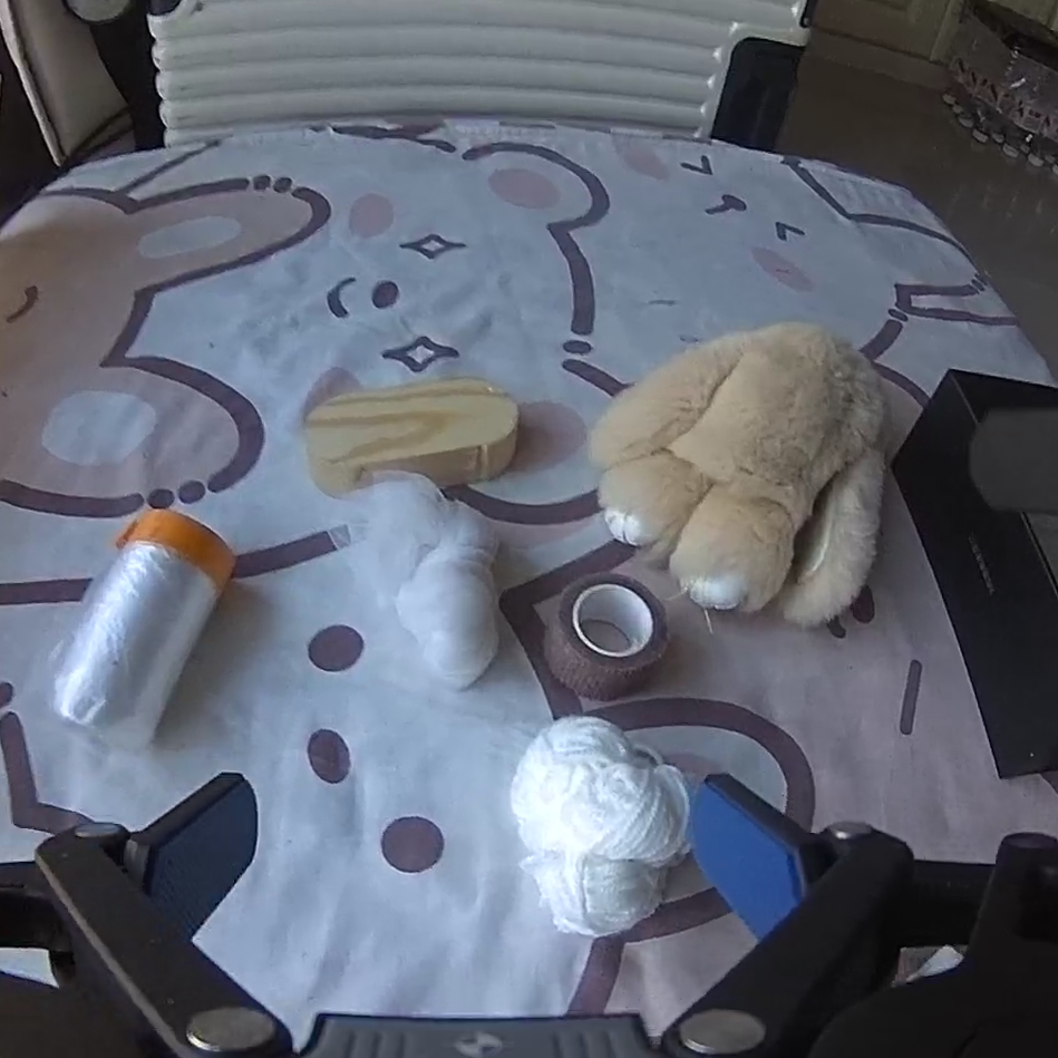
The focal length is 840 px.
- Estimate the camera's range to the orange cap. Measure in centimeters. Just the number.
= 30.0
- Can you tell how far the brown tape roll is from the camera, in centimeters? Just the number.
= 32.3
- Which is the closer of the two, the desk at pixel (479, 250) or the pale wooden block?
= pale wooden block
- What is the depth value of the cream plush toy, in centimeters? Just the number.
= 30.4
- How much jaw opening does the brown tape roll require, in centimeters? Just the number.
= 4.4
